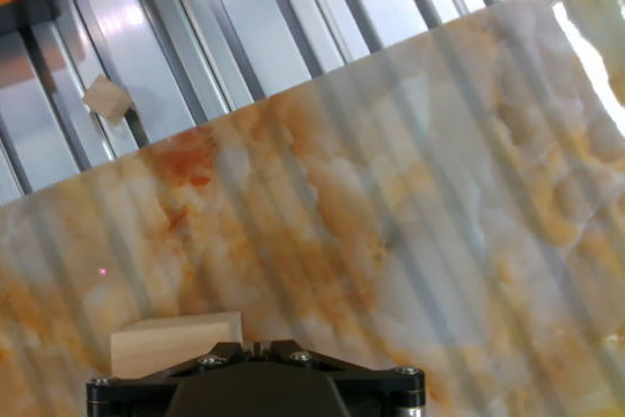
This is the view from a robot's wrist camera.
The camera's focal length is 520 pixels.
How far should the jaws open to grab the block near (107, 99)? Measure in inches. 1.0 inches
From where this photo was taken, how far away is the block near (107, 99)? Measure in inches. 12.5 inches
